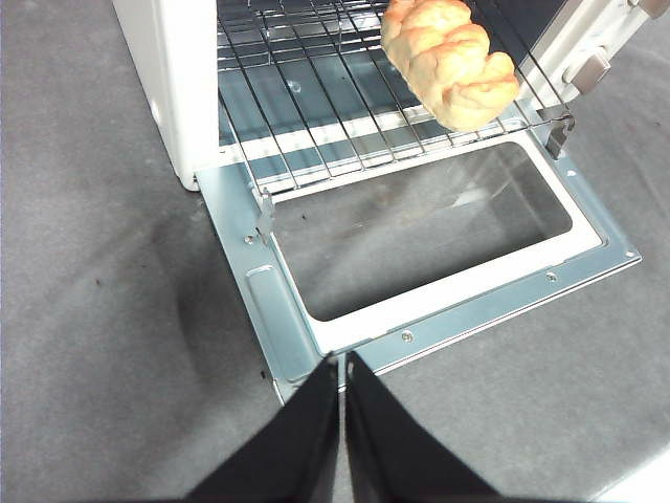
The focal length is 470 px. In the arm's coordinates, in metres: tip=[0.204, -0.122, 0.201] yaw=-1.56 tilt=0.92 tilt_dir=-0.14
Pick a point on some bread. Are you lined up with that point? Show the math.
Bread: pixel (464, 84)
Going straight down, the gripper lands at: (284, 452)
Offset right in the picture ≈ 0.094 m
Offset up in the picture ≈ 0.210 m
Picture right, in the arm's axes = (cos(yaw), sin(yaw)) = (cos(-1.56), sin(-1.56)) = (0.011, -1.000)
Picture up, in the arm's axes = (-sin(yaw), cos(yaw)) = (1.000, 0.011)
Move = offset right × picture right + offset up × picture up = 0.094 × (0.011, -1.000) + 0.210 × (1.000, 0.011) = (0.211, -0.092) m
Target = tip + move = (0.204, -0.122) + (0.211, -0.092) = (0.415, -0.214) m
Length of the move = √(0.211² + (-0.092)²) = 0.230 m
Lined up (within 0.02 m)? 0.230 ≥ 0.02, so no
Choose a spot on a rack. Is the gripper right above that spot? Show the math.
Rack: pixel (317, 109)
Going straight down, the gripper lands at: (284, 452)
Offset right in the picture ≈ 0.006 m
Offset up in the picture ≈ 0.245 m
Picture right, in the arm's axes = (cos(yaw), sin(yaw)) = (cos(-1.56), sin(-1.56)) = (0.011, -1.000)
Picture up, in the arm's axes = (-sin(yaw), cos(yaw)) = (1.000, 0.011)
Move = offset right × picture right + offset up × picture up = 0.006 × (0.011, -1.000) + 0.245 × (1.000, 0.011) = (0.245, -0.003) m
Target = tip + move = (0.204, -0.122) + (0.245, -0.003) = (0.449, -0.125) m
Length of the move = √(0.245² + (-0.003)²) = 0.245 m
Lined up (within 0.02 m)? 0.245 ≥ 0.02, so no
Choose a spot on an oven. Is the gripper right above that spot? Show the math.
Oven: pixel (384, 235)
Going straight down, the gripper lands at: (284, 452)
Offset right in the picture ≈ 0.068 m
Offset up in the picture ≈ 0.158 m
Picture right, in the arm's axes = (cos(yaw), sin(yaw)) = (cos(-1.56), sin(-1.56)) = (0.011, -1.000)
Picture up, in the arm's axes = (-sin(yaw), cos(yaw)) = (1.000, 0.011)
Move = offset right × picture right + offset up × picture up = 0.068 × (0.011, -1.000) + 0.158 × (1.000, 0.011) = (0.159, -0.066) m
Target = tip + move = (0.204, -0.122) + (0.159, -0.066) = (0.363, -0.188) m
Length of the move = √(0.159² + (-0.066)²) = 0.172 m
Lined up (within 0.02 m)? 0.172 ≥ 0.02, so no
